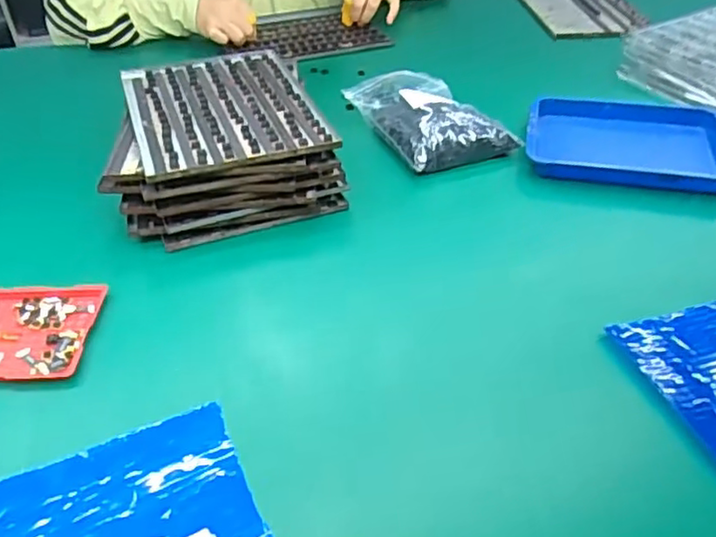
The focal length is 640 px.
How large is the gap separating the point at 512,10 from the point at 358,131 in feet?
1.539

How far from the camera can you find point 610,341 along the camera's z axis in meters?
0.490

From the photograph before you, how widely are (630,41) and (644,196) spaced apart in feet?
1.053

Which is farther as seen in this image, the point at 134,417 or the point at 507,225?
the point at 507,225

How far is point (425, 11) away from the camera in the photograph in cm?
110.0

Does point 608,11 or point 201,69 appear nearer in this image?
point 201,69

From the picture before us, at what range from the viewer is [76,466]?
0.409 m

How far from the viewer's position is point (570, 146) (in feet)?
2.297

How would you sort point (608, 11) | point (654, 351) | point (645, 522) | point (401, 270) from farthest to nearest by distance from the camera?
1. point (608, 11)
2. point (401, 270)
3. point (654, 351)
4. point (645, 522)

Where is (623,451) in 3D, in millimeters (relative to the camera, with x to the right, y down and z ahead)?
(172, 118, 413)

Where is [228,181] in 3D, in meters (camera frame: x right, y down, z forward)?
(-0.117, -0.079, 0.579)

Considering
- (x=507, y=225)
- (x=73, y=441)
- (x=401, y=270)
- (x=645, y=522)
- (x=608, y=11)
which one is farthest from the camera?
(x=608, y=11)

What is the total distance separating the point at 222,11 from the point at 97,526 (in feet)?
2.492

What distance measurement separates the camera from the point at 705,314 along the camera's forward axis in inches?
20.38

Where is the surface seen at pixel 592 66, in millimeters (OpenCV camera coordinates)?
(330, -284, 899)

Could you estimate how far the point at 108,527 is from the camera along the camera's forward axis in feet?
1.237

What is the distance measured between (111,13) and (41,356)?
647 millimetres

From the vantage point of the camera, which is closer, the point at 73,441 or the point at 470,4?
the point at 73,441

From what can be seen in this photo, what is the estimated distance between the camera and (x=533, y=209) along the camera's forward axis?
2.172ft

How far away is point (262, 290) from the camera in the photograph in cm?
54.9

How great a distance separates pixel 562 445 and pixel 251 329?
246 millimetres

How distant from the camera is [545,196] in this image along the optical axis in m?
0.680

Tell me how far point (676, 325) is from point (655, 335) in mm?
23
